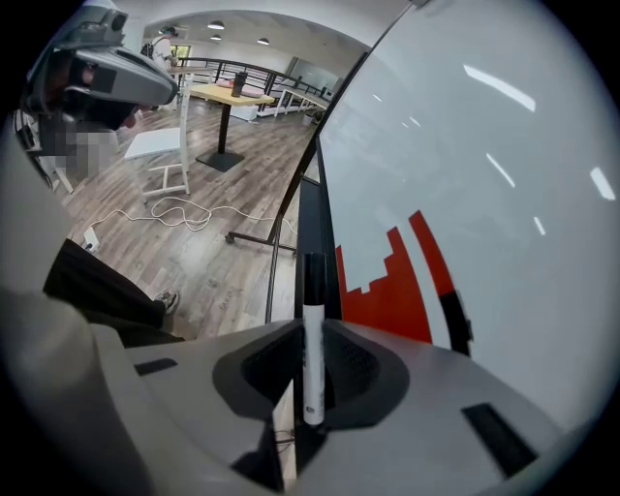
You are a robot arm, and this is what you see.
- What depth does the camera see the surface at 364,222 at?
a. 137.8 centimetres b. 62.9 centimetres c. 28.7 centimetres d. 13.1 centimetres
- d
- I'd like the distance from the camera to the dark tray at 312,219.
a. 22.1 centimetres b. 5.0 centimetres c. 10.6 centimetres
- a
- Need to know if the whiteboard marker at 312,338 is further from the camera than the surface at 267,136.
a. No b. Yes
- a
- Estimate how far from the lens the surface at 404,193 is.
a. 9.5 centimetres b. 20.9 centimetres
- a
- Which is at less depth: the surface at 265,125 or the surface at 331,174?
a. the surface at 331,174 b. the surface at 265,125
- a
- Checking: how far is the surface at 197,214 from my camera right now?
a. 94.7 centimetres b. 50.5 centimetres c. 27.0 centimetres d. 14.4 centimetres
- a
